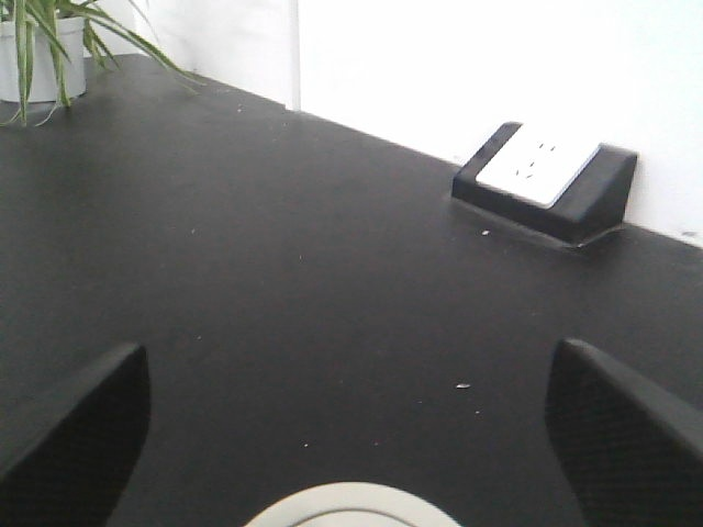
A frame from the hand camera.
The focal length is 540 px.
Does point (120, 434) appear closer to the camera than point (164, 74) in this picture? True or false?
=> True.
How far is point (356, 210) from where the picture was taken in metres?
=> ~0.552 metres.
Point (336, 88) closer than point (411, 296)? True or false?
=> False.
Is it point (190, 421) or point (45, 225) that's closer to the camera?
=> Point (190, 421).
